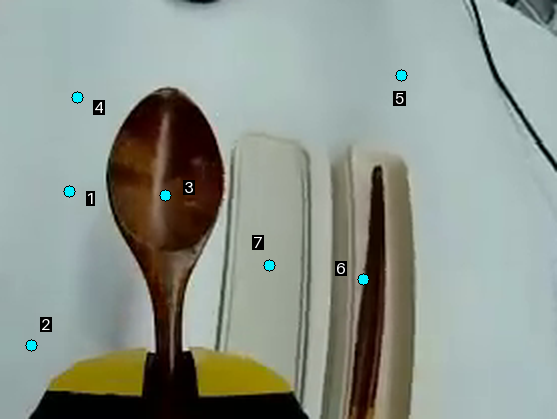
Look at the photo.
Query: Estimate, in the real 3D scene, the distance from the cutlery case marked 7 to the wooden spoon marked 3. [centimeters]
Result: 13
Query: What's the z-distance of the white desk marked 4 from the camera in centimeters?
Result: 25
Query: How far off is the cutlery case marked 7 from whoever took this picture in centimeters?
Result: 26
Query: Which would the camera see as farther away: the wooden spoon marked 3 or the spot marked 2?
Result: spot marked 2
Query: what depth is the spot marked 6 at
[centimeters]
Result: 28
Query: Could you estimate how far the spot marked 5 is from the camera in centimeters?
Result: 39
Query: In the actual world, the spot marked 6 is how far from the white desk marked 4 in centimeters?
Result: 22
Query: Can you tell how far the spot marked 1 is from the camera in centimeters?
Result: 22
